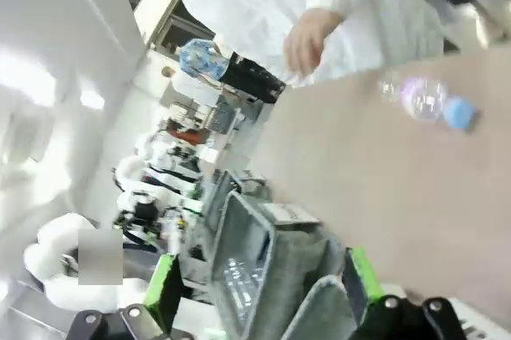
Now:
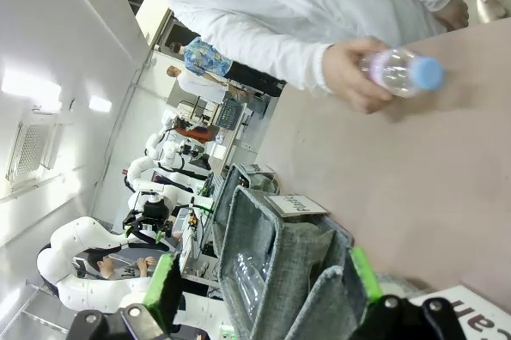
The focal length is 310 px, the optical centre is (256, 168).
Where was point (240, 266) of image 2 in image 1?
[231, 271]
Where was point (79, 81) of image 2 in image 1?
[73, 75]
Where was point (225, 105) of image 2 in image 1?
[218, 108]
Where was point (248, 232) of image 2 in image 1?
[239, 237]
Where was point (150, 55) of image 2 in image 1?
[146, 54]
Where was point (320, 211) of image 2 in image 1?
[313, 221]
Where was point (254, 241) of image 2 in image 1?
[246, 247]
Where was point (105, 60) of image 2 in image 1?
[100, 57]
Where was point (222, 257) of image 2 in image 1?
[214, 261]
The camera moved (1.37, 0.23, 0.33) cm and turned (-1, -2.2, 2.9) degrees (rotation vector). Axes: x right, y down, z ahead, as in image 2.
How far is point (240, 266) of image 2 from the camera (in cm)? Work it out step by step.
Match in image 1: (231, 271)
Lens distortion: small
Corrected for the turn = (231, 271) rotated by (1, 2.2, -2.9) degrees = (248, 266)
Shift in x = 248 - 240 = 8 px, too small to triangulate
Estimated depth: about 66.7 cm
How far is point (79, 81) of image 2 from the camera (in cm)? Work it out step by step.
Match in image 1: (73, 75)
Lens distortion: too large to triangulate
Estimated depth: about 317.3 cm
